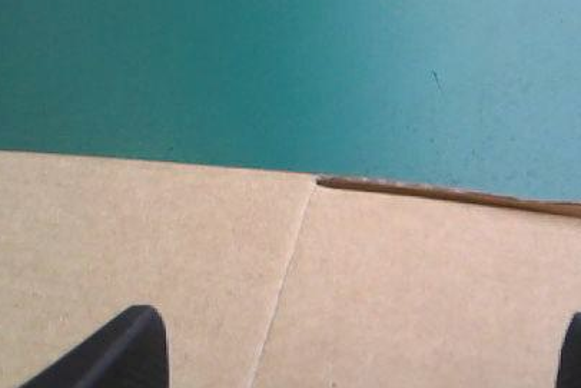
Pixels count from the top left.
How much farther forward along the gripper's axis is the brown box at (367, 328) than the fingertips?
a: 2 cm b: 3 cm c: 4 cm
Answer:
c
